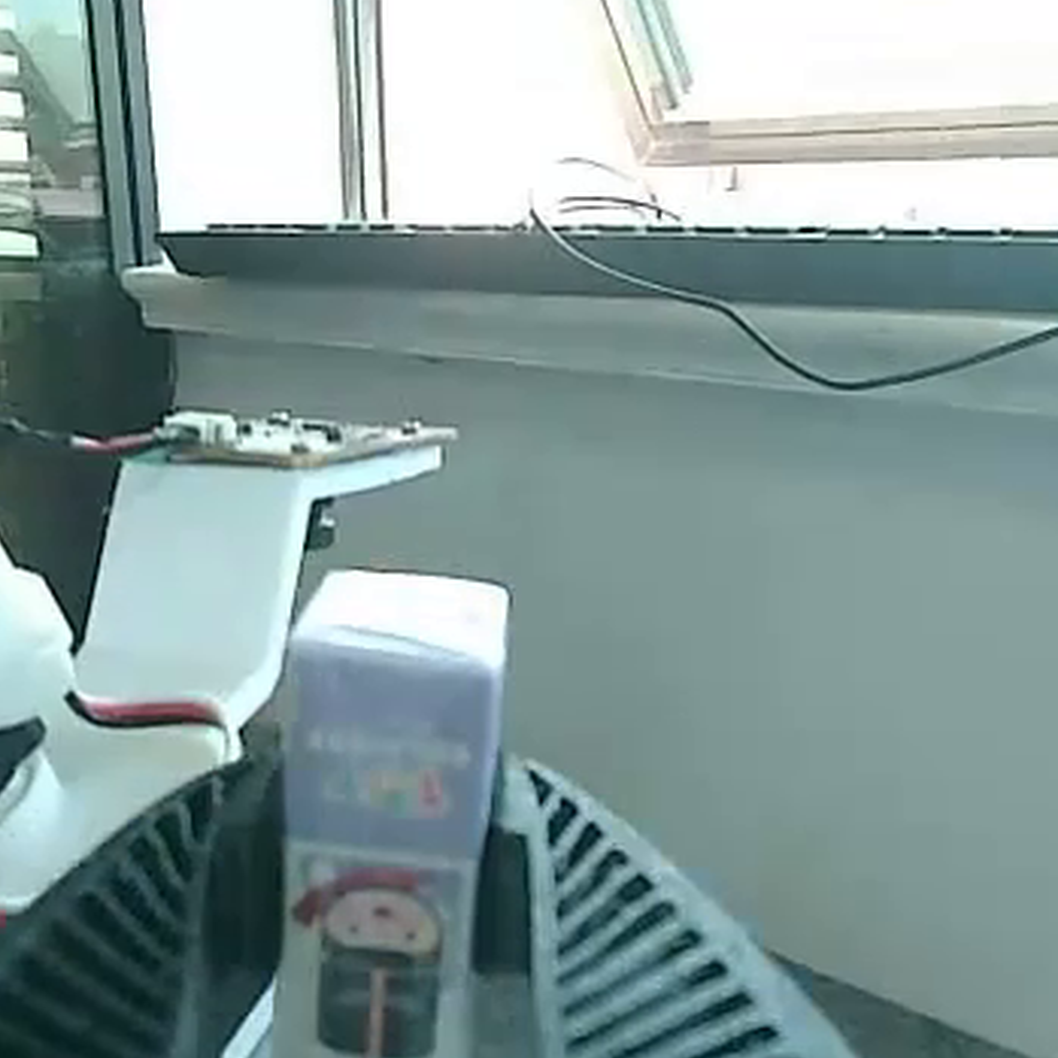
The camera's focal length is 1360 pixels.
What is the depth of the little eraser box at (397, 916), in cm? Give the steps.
Physical size: about 1.6 cm
Edge pixels: (285, 910), (473, 921)
Size in pixels = sqrt((473 - 285)^2 + (921 - 910)^2) = 188 px
Depth = focal length * physical size / size in pixels = 1360 * 1.6 / 188 = 11.6 cm
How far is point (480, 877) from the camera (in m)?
0.12
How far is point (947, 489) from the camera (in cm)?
46.4
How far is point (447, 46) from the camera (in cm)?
91.6
